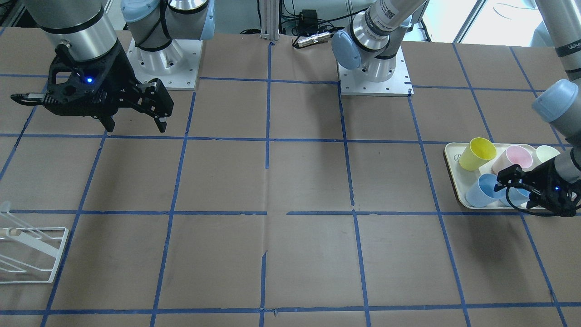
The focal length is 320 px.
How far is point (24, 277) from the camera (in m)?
0.742
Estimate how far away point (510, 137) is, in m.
1.018
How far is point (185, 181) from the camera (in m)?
0.891
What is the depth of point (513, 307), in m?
0.763
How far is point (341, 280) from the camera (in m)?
0.775
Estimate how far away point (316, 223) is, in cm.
84.3
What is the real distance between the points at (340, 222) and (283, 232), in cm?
15.5
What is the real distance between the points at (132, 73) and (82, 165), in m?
0.576
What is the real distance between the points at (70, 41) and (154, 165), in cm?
56.4
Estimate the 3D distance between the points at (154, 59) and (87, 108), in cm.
70.9
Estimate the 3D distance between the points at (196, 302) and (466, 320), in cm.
63.5
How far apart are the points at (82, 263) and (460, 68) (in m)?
1.333
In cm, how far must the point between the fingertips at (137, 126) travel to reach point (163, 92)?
10.7
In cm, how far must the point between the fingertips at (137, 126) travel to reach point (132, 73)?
12.2
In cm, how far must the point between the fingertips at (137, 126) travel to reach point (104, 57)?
17.0
